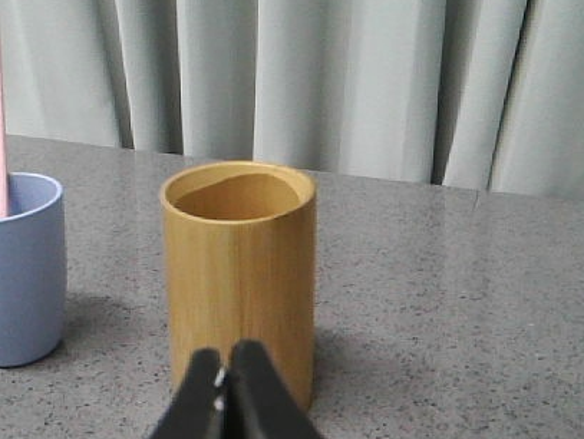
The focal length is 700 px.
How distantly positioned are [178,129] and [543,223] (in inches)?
16.26

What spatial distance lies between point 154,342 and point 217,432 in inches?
14.98

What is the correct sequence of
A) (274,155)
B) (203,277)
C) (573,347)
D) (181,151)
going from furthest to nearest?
(181,151), (274,155), (573,347), (203,277)

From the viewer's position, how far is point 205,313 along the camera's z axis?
34.1 cm

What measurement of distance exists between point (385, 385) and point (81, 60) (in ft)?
1.755

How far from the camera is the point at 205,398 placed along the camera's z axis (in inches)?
3.67

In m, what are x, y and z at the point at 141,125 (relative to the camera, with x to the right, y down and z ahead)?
(-0.173, -0.108, 0.799)

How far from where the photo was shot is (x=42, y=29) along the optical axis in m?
0.767

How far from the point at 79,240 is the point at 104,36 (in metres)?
0.299

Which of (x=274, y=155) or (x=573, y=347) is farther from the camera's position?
(x=274, y=155)

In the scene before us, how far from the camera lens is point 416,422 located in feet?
1.300

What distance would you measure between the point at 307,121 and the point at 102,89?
0.797ft

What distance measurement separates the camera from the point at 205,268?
1.080 feet

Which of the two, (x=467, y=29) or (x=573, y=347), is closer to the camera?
(x=573, y=347)

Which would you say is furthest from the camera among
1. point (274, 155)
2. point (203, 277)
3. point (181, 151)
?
point (181, 151)

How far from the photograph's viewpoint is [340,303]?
1.661ft

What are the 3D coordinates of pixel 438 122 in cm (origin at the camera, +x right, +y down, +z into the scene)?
(14.3, -9.6, 71.3)

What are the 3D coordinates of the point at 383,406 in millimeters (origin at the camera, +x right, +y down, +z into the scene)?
(51, 105, 406)

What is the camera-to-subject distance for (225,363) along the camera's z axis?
319mm

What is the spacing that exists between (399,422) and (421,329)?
9.5cm

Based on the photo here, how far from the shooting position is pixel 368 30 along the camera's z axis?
68.4 cm

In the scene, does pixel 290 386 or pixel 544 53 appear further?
pixel 544 53

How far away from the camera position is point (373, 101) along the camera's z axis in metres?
0.708
